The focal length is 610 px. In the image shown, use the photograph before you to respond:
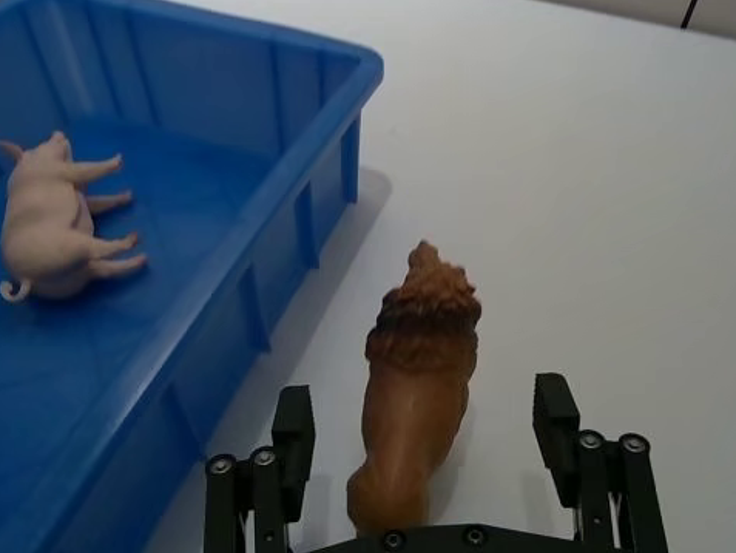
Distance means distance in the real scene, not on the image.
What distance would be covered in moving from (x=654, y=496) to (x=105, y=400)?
0.427 ft

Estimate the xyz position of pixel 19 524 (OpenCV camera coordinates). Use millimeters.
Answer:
(-70, 50, 129)

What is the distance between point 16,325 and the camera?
244mm

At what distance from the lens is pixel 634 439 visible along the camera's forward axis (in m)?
0.149

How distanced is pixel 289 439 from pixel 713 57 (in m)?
0.428

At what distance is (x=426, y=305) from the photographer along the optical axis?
0.578ft

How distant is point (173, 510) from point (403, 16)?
36.9 cm

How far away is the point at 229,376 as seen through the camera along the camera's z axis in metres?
0.217

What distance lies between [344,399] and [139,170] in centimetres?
16.3

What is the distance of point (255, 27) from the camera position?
0.273 m

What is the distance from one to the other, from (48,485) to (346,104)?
0.542 feet

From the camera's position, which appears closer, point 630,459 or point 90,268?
point 630,459

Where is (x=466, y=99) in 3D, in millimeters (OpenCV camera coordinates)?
(62, -111, 373)

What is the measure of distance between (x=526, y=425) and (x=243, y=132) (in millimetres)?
197

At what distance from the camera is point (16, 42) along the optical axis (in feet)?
0.928

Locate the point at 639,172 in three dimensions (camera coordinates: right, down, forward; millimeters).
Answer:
(154, -59, 332)

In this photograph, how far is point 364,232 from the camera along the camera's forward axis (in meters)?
0.291

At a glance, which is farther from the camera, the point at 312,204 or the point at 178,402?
the point at 312,204

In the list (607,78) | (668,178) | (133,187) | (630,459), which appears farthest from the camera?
(607,78)

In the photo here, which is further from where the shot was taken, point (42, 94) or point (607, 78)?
point (607, 78)

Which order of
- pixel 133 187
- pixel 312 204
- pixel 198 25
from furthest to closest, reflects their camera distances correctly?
pixel 133 187 → pixel 198 25 → pixel 312 204

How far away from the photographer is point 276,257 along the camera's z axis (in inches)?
8.86

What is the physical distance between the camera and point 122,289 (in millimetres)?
257
